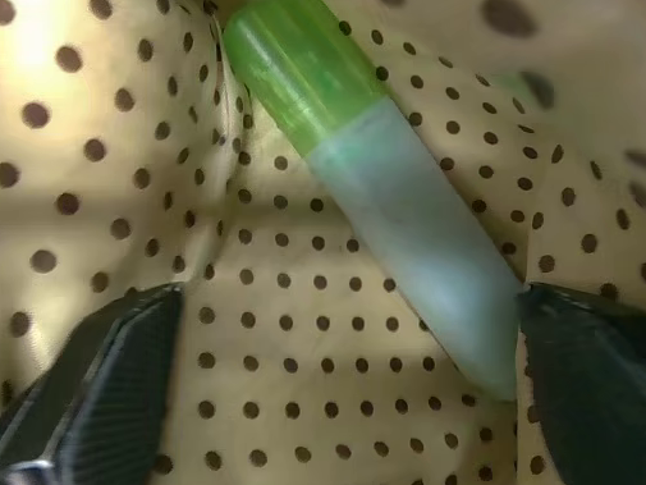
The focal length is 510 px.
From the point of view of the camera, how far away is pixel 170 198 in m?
0.101

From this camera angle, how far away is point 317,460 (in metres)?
0.103

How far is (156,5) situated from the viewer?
85 millimetres

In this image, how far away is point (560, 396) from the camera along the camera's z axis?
0.087m

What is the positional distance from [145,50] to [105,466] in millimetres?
66

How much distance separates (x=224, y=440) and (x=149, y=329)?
0.102ft

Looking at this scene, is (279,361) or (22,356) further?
(279,361)

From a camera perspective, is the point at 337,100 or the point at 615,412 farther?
the point at 337,100

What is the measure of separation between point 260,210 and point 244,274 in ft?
0.051

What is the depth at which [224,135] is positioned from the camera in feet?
0.374

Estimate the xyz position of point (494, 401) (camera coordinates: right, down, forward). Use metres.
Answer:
(0.039, 0.037, 0.116)

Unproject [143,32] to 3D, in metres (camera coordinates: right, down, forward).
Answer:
(-0.030, -0.035, 0.084)

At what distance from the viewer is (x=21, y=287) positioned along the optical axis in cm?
7.9

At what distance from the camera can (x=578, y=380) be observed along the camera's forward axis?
0.268 ft

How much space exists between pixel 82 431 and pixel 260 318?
0.173ft

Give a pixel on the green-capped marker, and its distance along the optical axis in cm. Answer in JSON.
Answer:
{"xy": [371, 181], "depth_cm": 11.4}

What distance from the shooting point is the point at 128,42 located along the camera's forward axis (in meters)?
0.082
